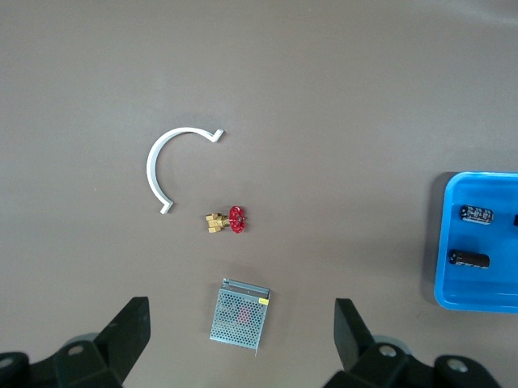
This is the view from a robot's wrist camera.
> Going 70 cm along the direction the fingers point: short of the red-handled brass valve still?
no
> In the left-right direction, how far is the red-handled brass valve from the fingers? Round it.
7 cm to the left
